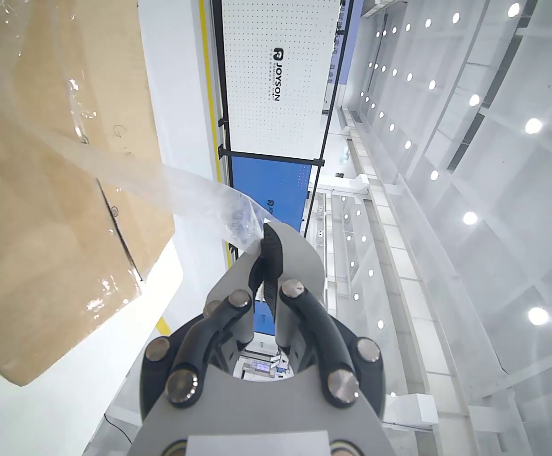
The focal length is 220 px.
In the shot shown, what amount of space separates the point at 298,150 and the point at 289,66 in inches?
30.79

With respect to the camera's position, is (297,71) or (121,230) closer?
(121,230)

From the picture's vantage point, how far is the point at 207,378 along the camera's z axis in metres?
0.059

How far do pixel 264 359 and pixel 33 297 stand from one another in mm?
6273

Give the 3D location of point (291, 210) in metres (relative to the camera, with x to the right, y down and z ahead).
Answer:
(0.172, -0.166, 2.886)

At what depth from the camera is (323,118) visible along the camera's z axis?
6.982ft

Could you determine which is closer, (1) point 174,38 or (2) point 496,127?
(1) point 174,38

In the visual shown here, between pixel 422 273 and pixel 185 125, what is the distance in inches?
257.74

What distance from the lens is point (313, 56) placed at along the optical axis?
1.819m

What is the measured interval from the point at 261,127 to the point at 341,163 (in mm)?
6258

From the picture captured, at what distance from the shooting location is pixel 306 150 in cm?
235.6

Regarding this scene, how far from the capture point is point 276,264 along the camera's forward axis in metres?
0.101

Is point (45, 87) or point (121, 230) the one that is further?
point (121, 230)

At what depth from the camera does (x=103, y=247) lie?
181mm

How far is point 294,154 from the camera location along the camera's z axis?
7.883 feet

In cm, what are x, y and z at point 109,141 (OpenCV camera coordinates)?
(-14.8, -7.5, 18.5)

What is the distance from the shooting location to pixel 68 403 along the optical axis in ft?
1.126
